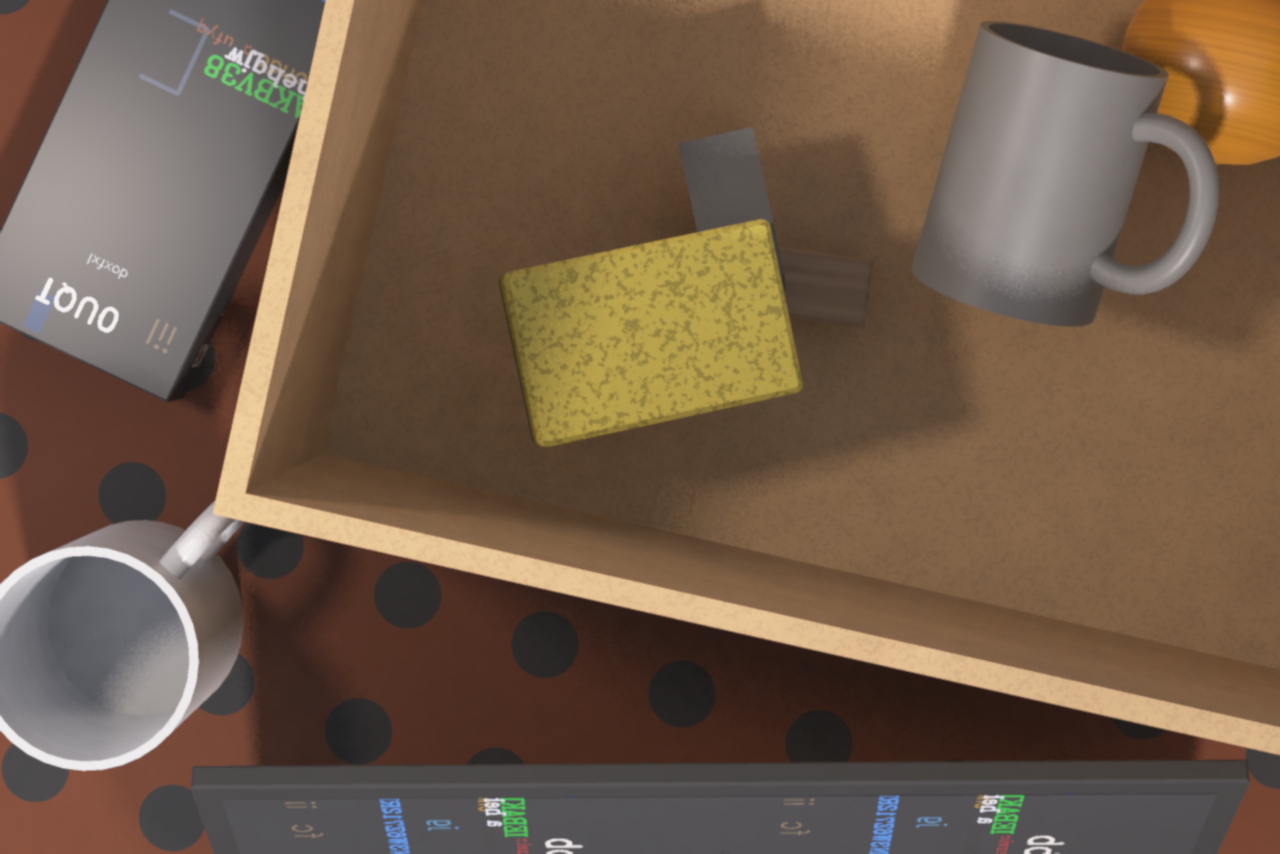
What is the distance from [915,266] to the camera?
1035 mm

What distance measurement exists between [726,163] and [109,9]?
0.231 metres

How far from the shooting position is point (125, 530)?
105.6cm

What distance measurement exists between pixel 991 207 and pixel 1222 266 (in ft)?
0.444

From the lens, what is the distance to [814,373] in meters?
1.097

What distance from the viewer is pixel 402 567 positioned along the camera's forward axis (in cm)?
110.4

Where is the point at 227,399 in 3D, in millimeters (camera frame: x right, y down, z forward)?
(-156, -10, 1101)

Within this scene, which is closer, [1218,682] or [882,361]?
[1218,682]

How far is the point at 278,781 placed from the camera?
921 mm

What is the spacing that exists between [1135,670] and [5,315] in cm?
42.4

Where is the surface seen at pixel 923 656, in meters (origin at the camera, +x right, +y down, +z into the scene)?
(0.086, 0.070, 0.884)

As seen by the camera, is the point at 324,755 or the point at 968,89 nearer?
the point at 968,89

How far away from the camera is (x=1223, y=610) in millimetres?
1101

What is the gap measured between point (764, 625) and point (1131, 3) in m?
0.335

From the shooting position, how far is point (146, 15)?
1054 mm

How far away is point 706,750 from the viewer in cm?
110.7
